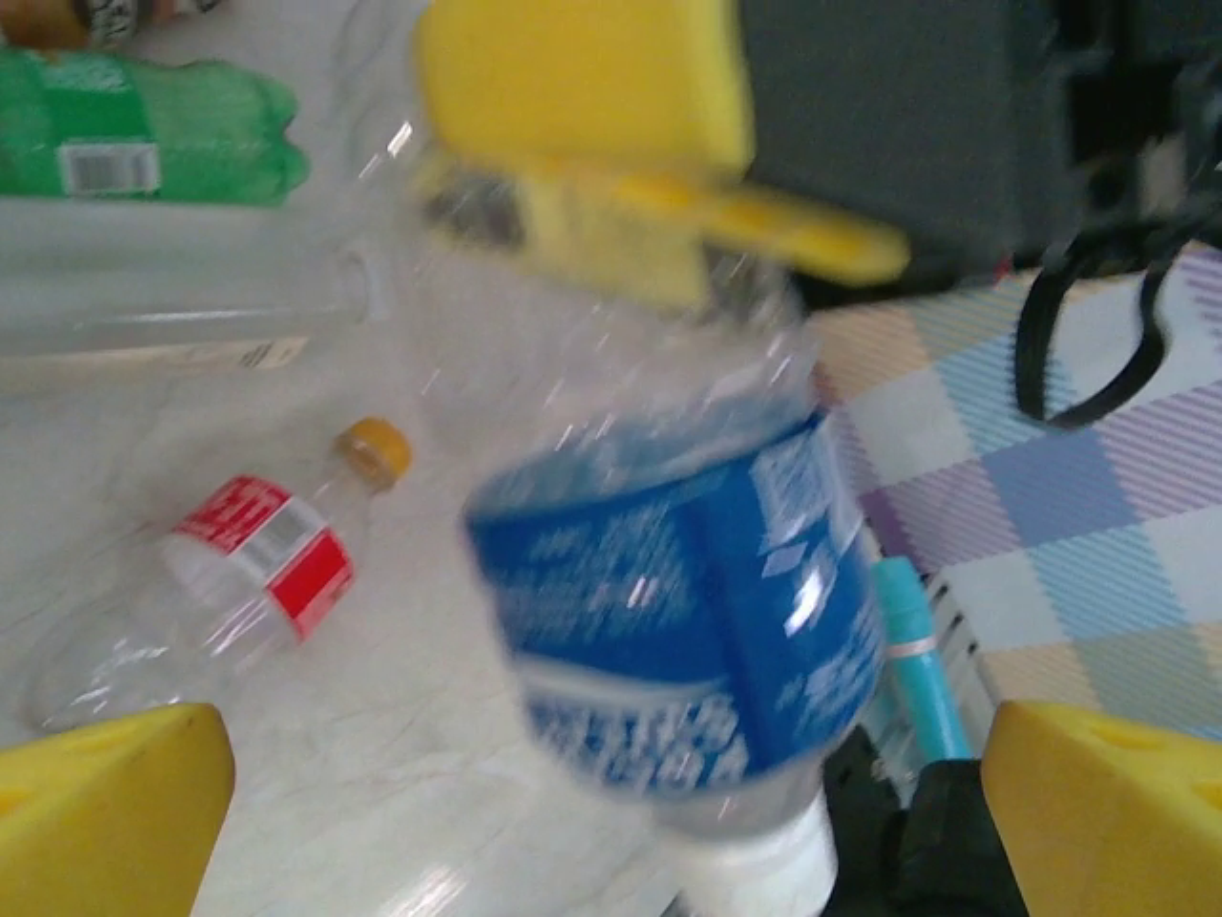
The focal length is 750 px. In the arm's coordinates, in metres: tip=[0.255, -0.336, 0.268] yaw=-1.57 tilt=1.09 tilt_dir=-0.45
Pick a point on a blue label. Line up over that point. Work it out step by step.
Blue label: pixel (669, 612)
Where the gripper would land: (152, 803)
Gap right in the picture ≈ 0.006 m
Gap up in the picture ≈ 0.017 m
Picture right, in the arm's axes = (cos(yaw), sin(yaw)) = (cos(-1.57), sin(-1.57)) = (0.001, -1.000)
Picture up, in the arm's axes = (-sin(yaw), cos(yaw)) = (1.000, 0.001)
Move = gap right × picture right + gap up × picture up = 0.006 × (0.001, -1.000) + 0.017 × (1.000, 0.001) = (0.017, -0.006) m
New position = tip + move = (0.255, -0.336) + (0.017, -0.006) = (0.272, -0.342) m
Length of the move = √(0.017² + (-0.006)²) = 0.018 m
Lined up already (within 0.02 m)? 0.018 < 0.02, so yes
